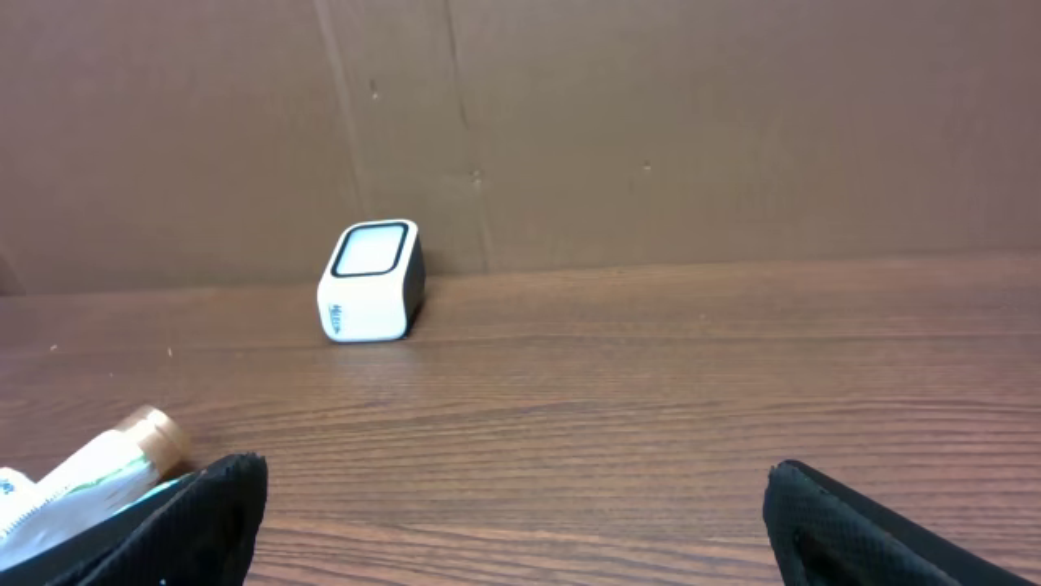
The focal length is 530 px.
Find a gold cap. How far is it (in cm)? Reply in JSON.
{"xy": [150, 428], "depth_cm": 35.3}
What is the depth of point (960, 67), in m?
0.49
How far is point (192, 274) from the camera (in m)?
0.75
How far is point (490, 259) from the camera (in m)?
0.66
